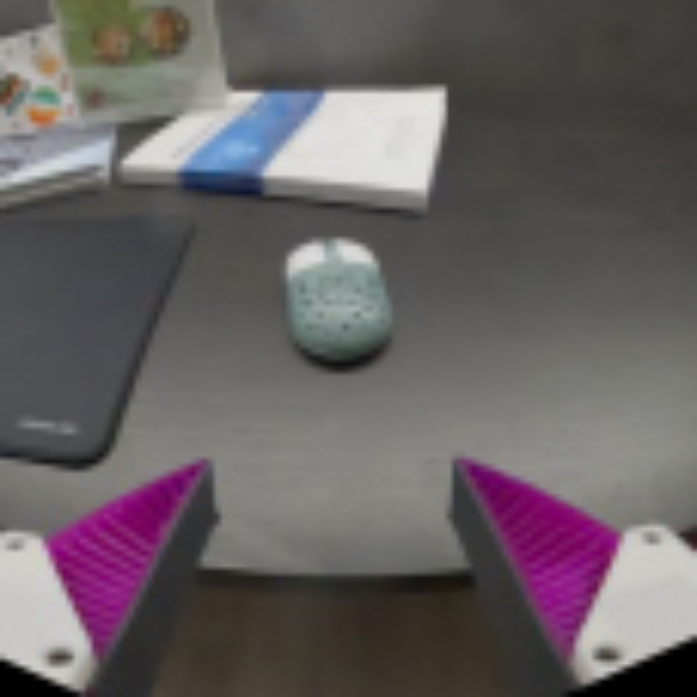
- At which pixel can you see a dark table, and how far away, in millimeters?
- x=559, y=345, 320 millimeters
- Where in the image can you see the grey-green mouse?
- x=339, y=302
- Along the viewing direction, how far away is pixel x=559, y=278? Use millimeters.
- approx. 372 millimeters
